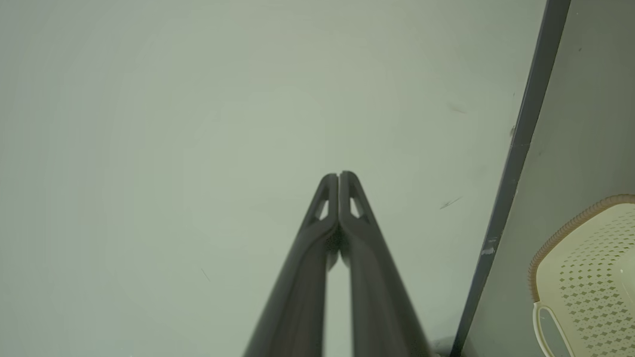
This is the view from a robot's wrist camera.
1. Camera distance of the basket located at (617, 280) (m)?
0.435 meters
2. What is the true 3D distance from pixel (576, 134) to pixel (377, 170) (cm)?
36.1 centimeters
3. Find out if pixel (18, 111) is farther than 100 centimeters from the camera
No
